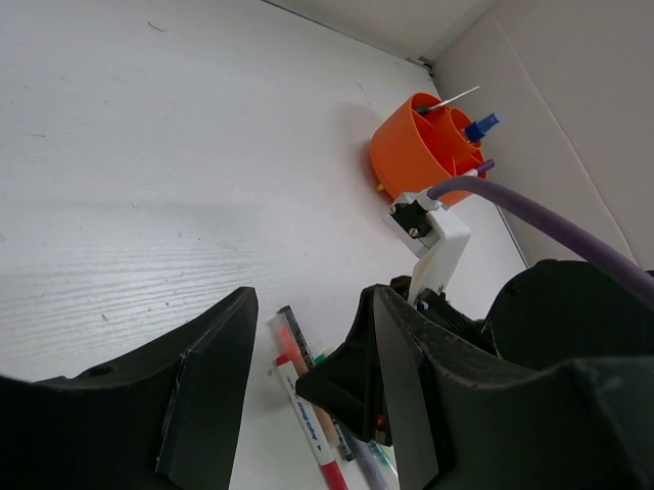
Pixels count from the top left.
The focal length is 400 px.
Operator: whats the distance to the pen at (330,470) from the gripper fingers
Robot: 23 centimetres.
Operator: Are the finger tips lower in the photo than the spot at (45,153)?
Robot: Yes.
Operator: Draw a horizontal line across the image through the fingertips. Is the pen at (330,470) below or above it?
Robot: Below.
